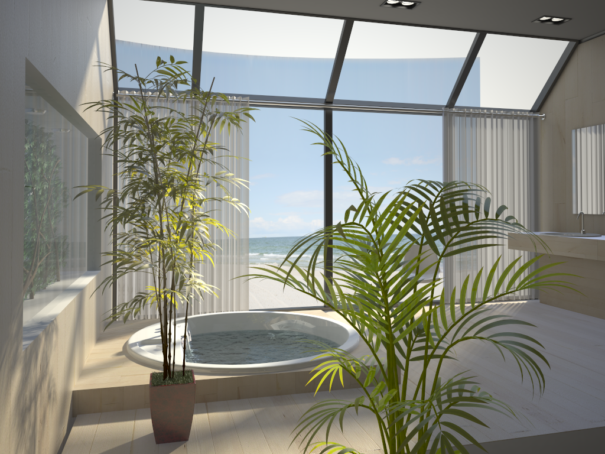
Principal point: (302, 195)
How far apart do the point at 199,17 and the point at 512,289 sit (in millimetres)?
4272

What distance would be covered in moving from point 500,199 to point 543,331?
67.6 inches

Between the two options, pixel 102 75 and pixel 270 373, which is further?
pixel 102 75

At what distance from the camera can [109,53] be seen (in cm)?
434

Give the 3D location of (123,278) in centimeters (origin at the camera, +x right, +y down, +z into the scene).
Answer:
(-160, 74, 468)

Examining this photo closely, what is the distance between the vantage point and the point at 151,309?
15.7 ft

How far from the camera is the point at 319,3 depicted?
14.4 feet

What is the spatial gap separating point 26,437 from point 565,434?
2.30 metres

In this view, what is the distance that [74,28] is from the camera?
2.68 meters

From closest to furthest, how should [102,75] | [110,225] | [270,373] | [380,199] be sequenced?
1. [380,199]
2. [270,373]
3. [102,75]
4. [110,225]

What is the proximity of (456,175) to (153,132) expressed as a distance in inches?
159

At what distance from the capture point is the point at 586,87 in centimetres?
527

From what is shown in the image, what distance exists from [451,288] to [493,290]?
48cm

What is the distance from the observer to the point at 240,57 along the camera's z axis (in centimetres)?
1549

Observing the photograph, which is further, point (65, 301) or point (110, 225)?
point (110, 225)

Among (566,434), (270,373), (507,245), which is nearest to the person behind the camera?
(566,434)

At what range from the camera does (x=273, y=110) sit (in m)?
15.7

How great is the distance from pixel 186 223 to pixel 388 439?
3.92 ft

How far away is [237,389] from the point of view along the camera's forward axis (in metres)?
2.88

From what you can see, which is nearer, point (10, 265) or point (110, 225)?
point (10, 265)

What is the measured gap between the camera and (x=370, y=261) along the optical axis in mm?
1212

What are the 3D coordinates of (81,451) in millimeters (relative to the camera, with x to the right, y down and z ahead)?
(-958, 1109, 2264)

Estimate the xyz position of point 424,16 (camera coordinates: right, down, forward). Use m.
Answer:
(1.09, -1.60, 4.69)
